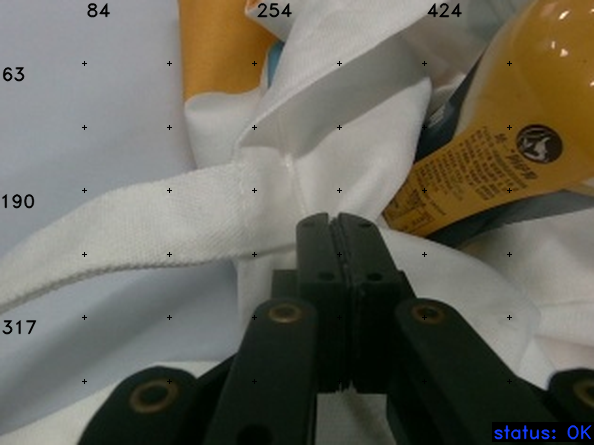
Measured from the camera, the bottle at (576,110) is 9.3 cm away.
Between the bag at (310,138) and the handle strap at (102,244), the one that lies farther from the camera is the bag.
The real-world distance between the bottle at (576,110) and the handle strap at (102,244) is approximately 11.1 cm.
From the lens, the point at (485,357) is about 6.1 cm away.
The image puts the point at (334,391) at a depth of 8.2 cm.
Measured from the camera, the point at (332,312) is 8.0 cm away.
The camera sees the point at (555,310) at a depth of 16.8 cm.
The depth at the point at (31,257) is 8.9 cm.
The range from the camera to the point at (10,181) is 16.6 cm.
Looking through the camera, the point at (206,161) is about 17.1 cm away.
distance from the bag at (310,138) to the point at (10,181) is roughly 12.7 cm
